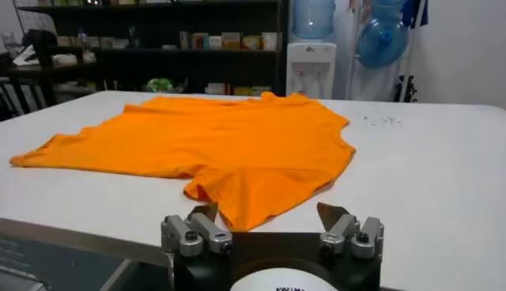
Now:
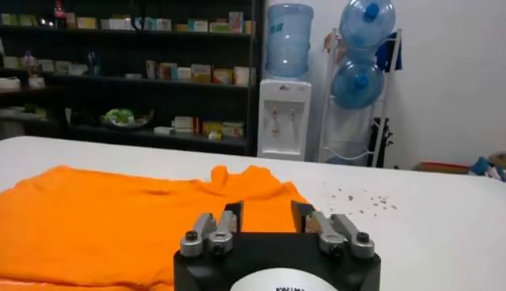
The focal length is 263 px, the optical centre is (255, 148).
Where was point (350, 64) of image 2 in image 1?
[375, 22]
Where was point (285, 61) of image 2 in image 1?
[310, 23]
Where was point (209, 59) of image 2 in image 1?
[238, 26]
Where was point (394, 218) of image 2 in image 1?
[397, 127]
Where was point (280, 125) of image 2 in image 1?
[306, 85]
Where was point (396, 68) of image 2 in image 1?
[422, 23]
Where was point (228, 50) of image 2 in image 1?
[256, 16]
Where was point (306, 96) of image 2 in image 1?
[331, 56]
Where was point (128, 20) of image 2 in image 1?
out of view
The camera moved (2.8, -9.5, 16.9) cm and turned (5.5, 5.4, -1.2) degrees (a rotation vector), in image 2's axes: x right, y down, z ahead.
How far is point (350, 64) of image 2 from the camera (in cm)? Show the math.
Match in image 1: (375, 22)
Lens distortion: small
With the camera's turn undone = (375, 22) rotated by (-5.5, -5.4, 1.2) degrees = (344, 58)
Shift in x = 344 − 350 = -6 px, too small to triangulate
Depth by eye ≈ 145.6 cm
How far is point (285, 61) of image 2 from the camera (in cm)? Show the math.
Match in image 1: (310, 23)
Lens distortion: small
With the camera's turn undone = (310, 23) rotated by (-5.5, -5.4, 1.2) degrees = (285, 55)
Shift in y = 55 − 61 = -6 px, too small to triangulate
Depth by eye ≈ 153.0 cm
